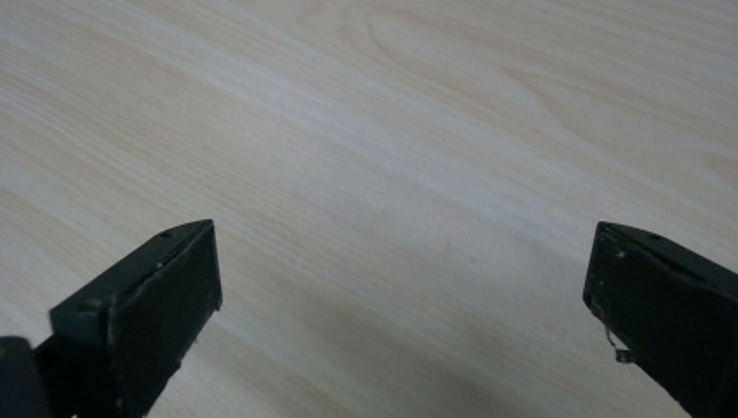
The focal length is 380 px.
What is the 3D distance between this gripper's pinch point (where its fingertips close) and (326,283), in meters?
0.040

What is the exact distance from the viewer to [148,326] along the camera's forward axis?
6.3 centimetres

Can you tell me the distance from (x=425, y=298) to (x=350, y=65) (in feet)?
0.360

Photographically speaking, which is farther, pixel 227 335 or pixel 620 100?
pixel 620 100

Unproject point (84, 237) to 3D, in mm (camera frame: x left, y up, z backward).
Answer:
(111, -11, -147)

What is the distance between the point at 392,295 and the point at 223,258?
65mm

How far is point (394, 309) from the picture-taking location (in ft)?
0.437

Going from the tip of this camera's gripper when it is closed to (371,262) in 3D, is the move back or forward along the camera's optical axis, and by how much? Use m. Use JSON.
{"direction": "forward", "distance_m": 0.027}

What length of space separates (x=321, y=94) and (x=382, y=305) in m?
0.095

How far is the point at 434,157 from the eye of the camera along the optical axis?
0.508 ft

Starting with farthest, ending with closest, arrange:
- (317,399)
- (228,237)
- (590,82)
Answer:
(590,82), (228,237), (317,399)

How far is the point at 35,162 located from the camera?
0.161 meters

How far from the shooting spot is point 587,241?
0.460 ft

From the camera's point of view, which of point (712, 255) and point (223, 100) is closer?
point (712, 255)

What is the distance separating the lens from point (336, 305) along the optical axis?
5.28 inches

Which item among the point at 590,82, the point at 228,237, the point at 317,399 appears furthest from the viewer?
the point at 590,82

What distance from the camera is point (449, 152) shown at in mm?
156

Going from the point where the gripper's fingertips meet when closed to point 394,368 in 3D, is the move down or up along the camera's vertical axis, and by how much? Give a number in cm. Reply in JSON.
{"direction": "down", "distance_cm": 4.7}

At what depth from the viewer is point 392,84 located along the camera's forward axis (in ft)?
0.555

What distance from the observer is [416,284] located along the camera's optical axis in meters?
0.136

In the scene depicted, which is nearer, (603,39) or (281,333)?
(281,333)

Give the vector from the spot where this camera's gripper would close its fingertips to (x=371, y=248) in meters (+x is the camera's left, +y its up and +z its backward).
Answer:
(0.008, -0.008, -0.029)

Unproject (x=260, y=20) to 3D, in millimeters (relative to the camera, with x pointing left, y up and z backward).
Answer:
(54, 94, -188)

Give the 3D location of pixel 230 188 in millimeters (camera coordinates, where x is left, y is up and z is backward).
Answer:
(56, 8, -153)

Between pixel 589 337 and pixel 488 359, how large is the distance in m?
0.035

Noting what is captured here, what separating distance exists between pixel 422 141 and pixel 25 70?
18.9cm

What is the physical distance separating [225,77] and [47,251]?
3.97 inches
